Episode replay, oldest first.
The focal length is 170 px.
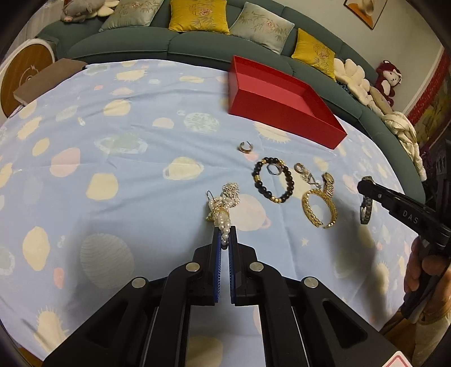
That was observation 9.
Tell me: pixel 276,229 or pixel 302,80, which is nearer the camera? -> Pixel 276,229
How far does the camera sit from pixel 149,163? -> 17.4cm
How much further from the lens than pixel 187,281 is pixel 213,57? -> 64.1cm
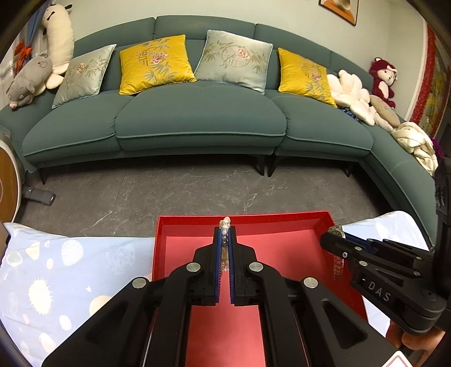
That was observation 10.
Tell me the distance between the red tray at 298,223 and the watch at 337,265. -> 9.8cm
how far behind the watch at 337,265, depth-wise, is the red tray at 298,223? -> 9.0cm
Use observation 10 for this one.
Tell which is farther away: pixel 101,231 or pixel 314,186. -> Pixel 314,186
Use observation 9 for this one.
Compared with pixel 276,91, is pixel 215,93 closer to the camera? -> Yep
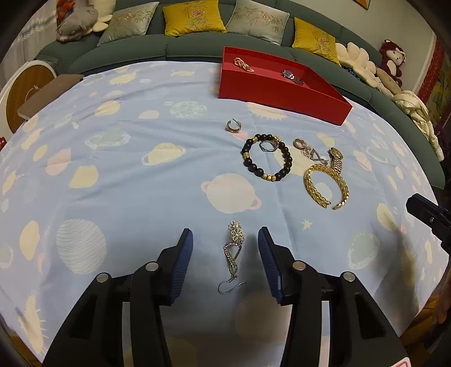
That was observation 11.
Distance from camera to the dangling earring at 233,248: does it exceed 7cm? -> Yep
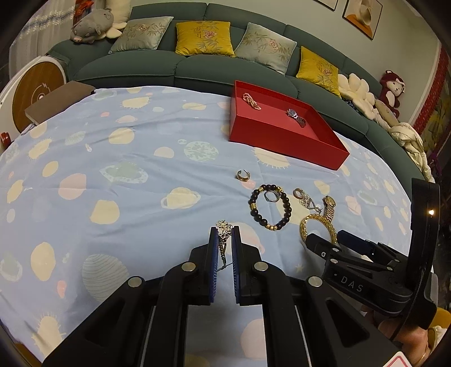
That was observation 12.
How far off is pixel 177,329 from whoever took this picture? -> 4.0cm
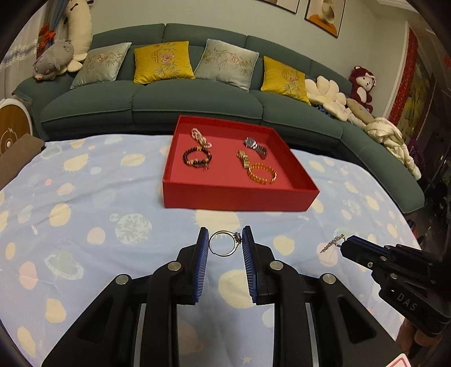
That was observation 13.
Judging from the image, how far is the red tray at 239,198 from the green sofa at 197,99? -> 75.2cm
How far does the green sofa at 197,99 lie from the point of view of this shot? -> 80.1cm
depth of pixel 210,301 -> 15.9cm
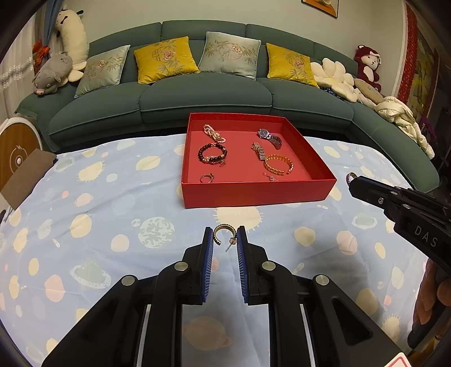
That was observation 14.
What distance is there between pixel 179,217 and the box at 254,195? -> 11.0cm
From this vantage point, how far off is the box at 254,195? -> 24.4cm
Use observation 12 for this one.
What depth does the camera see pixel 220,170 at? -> 23.7cm
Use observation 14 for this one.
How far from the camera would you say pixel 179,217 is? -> 23.8cm
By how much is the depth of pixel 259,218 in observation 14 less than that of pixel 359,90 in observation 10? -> 76.2cm
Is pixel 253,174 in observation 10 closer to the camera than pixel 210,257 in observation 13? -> Nope
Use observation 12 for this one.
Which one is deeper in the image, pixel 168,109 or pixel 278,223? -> Pixel 168,109
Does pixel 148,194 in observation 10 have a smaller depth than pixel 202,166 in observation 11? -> Nope
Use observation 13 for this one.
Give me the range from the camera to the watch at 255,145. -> 42.1cm
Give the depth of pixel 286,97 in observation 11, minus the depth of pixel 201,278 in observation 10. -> 16.7cm
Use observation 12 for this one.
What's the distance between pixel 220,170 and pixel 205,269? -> 17.3cm
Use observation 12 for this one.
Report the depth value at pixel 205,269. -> 7.7cm
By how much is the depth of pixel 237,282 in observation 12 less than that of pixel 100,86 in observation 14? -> 75.1cm
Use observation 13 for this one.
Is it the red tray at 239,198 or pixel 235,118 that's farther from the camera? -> Pixel 235,118
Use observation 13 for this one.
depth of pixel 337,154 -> 113.6cm
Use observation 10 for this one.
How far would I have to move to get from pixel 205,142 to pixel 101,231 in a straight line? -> 58.5cm
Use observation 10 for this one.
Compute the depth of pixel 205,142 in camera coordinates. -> 65.4cm
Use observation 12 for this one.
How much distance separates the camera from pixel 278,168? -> 26.9cm
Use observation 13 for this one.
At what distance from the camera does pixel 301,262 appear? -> 21.4cm
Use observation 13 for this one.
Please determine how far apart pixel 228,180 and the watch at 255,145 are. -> 15.7cm
